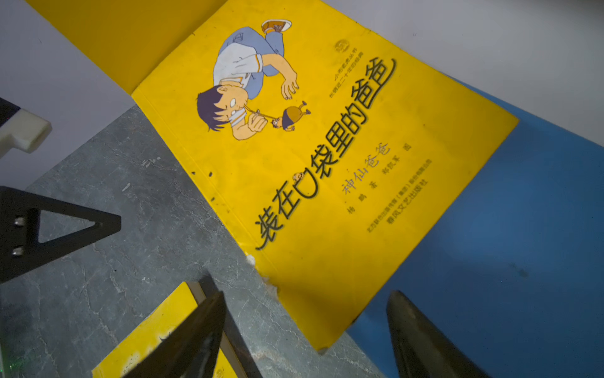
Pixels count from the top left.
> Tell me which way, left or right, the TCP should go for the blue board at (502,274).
Right
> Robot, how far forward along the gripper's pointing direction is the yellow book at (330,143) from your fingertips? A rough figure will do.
6 cm
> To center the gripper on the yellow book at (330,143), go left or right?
Right
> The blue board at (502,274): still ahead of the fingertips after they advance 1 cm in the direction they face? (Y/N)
Y
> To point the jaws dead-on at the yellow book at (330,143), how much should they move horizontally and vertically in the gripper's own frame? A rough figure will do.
2 cm right; 5 cm up
